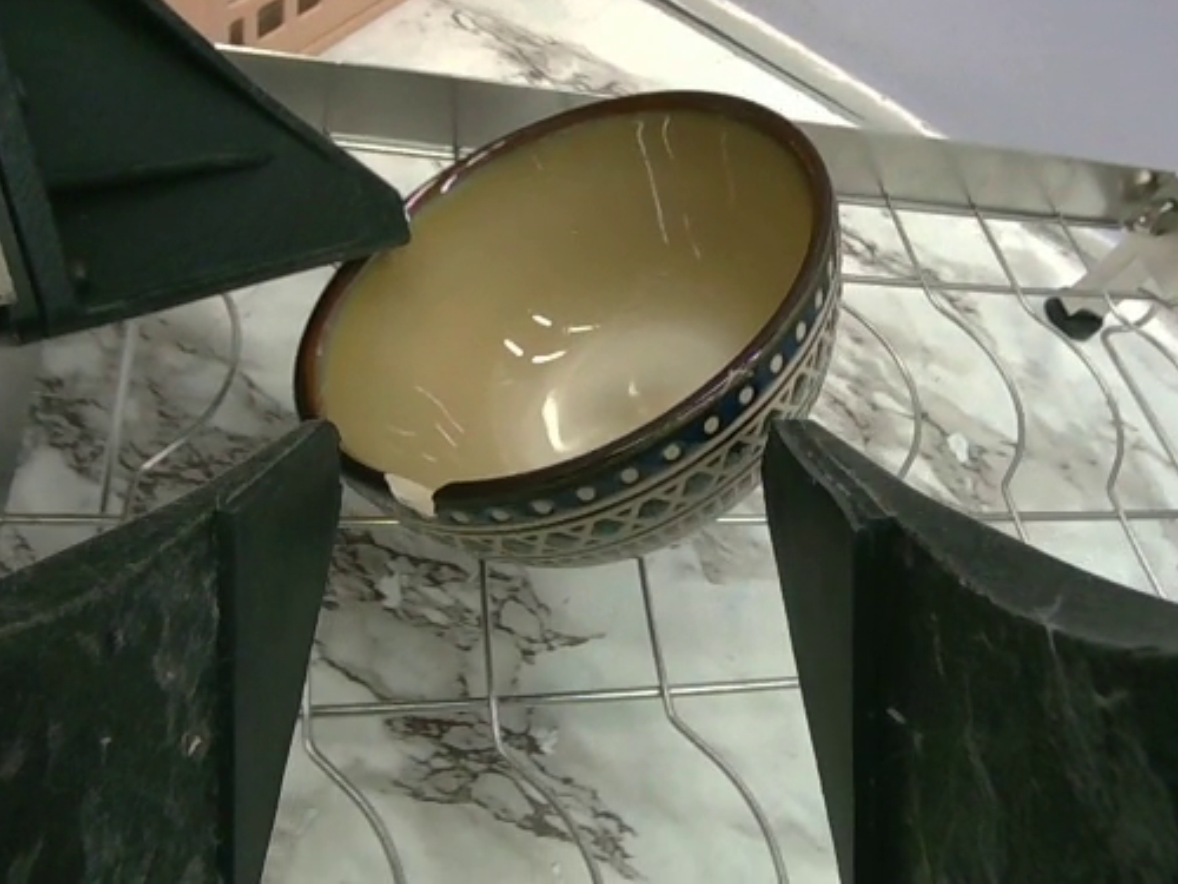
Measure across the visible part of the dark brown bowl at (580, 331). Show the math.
Real size ~ 10.9 cm
Opposite edges: (413, 520), (788, 122)
Apparent size = sqrt((788 - 413)**2 + (520 - 122)**2) = 547 px
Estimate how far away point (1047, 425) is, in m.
0.350
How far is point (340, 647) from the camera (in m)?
0.234
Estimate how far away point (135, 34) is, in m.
0.161
